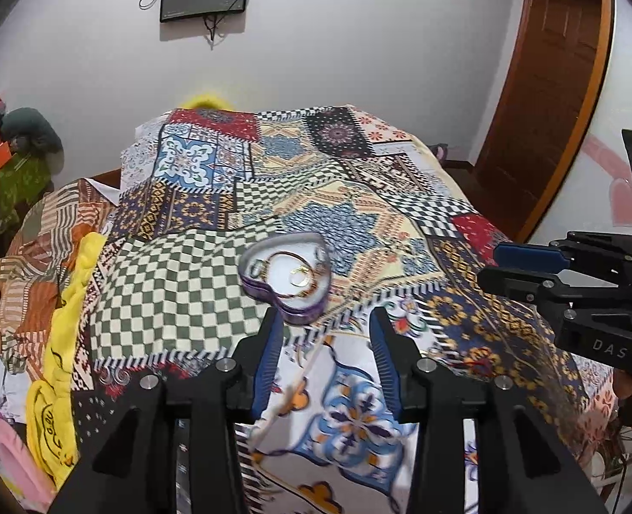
> Report the depth value at the surface at (333, 43). Round it.
About 104cm.
> How far is the surface at (344, 130) located from the surface at (509, 110)? Round it.
About 172cm.
> Of the surface at (549, 239) and the surface at (380, 148), which is a longer way from the camera?
The surface at (549, 239).
> Measure how much further back the surface at (187, 101) is relative to the surface at (344, 130). Round it.
About 36cm.
> What's the distance from my viewpoint to the surface at (485, 306)? Round it.
About 25cm.
> What's the depth of the surface at (509, 110) in this frame? Round it.
About 137cm.
